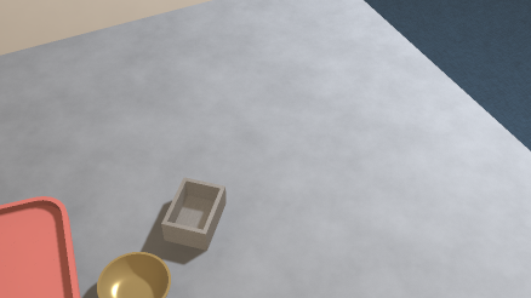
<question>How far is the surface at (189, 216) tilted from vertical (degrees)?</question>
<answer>90</answer>
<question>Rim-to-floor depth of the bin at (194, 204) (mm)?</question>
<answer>28</answer>
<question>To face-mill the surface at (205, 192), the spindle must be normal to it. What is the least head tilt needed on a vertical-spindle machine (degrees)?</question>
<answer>89</answer>
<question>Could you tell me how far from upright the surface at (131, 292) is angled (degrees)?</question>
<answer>90</answer>
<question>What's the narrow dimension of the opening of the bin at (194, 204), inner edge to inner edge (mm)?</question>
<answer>46</answer>
